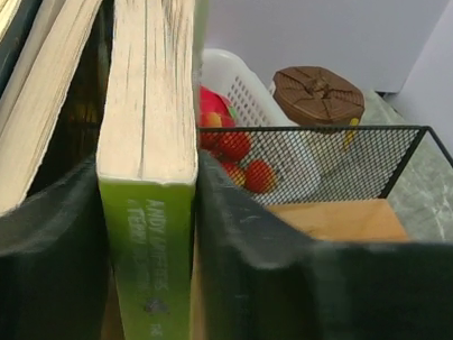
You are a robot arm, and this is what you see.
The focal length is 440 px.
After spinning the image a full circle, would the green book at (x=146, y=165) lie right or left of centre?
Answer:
Left.
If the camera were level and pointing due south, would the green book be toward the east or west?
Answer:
East.
